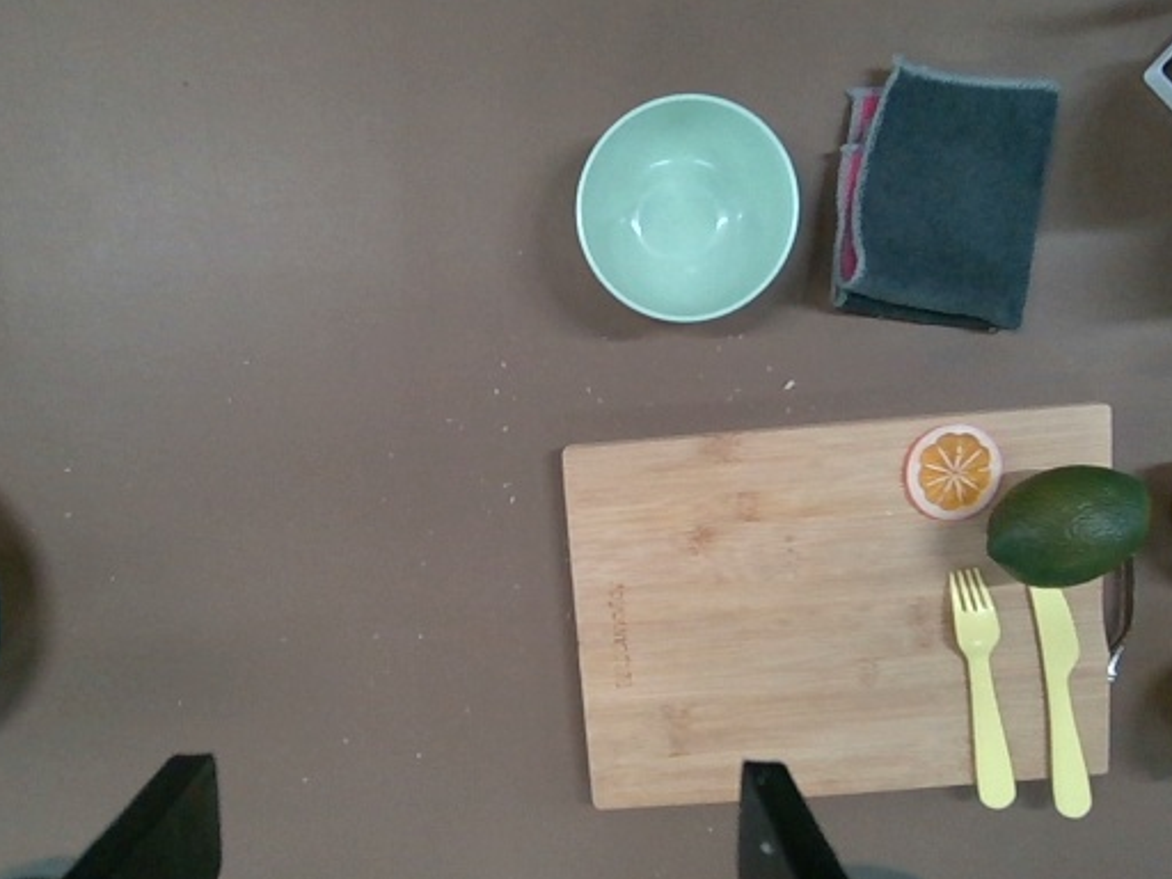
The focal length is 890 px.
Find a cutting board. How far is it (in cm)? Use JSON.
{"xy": [761, 571], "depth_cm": 54.5}
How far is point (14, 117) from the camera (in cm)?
53.8
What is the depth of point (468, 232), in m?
0.537
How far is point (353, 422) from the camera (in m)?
0.557
